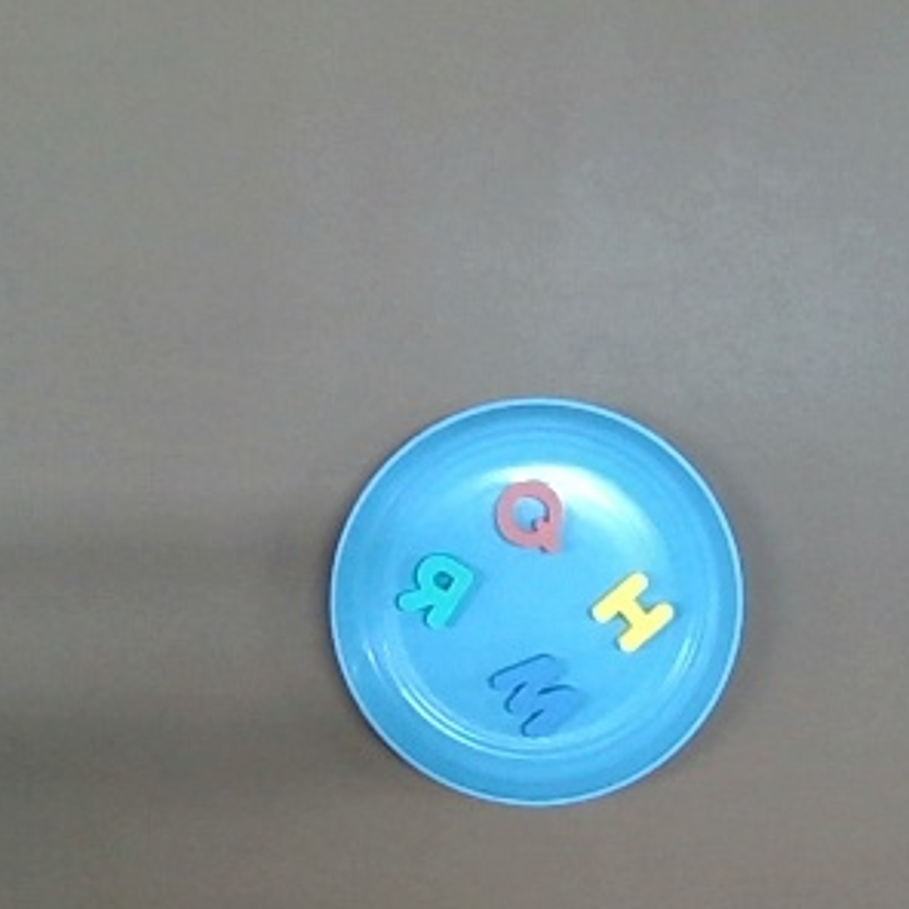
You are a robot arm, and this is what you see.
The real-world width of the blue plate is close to 19.6 cm.
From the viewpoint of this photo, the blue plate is 58.9 cm away.
